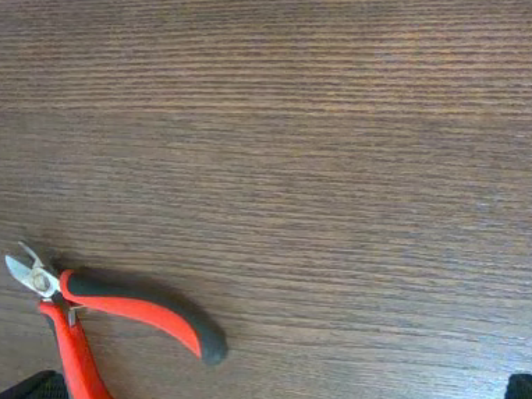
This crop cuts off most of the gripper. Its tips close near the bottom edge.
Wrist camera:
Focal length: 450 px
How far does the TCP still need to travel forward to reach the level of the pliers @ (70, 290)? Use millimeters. About 101 mm, forward only.
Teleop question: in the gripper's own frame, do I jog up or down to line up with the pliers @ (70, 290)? Go down.
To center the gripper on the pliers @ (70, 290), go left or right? The pliers @ (70, 290)? left.
